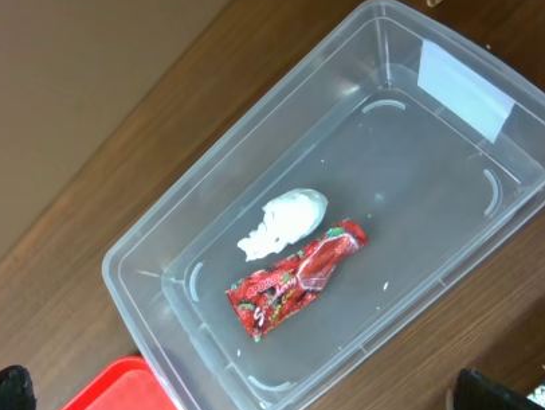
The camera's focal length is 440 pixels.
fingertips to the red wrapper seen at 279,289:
302 mm
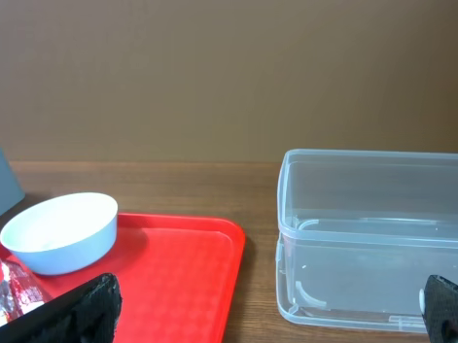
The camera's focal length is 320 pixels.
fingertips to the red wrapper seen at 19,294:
312 mm
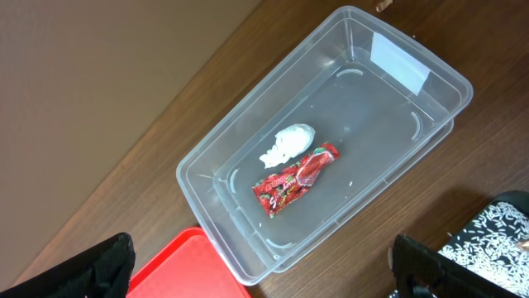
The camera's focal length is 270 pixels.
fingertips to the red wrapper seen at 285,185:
302 mm
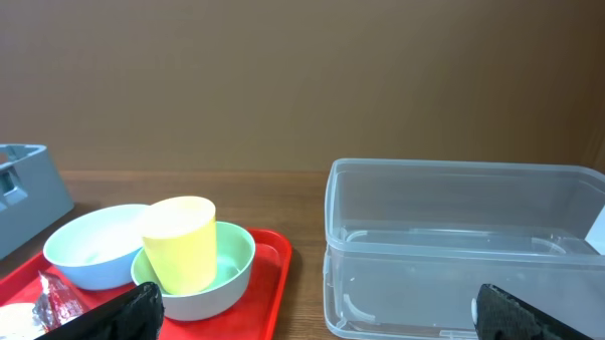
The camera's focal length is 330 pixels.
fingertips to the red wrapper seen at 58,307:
314 mm
